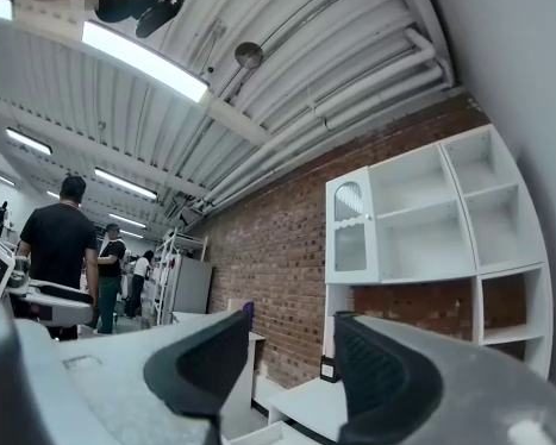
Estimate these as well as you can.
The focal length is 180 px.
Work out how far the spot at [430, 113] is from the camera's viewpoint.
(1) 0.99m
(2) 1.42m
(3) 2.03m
1
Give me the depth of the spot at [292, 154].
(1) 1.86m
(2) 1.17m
1
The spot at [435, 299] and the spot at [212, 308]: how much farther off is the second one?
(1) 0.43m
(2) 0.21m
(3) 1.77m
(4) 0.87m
3
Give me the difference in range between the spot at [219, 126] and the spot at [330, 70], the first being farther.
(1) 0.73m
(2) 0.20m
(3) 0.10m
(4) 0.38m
1
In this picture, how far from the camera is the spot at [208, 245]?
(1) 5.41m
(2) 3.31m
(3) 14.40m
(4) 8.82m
2
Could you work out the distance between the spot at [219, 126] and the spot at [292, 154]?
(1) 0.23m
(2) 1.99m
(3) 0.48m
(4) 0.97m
4
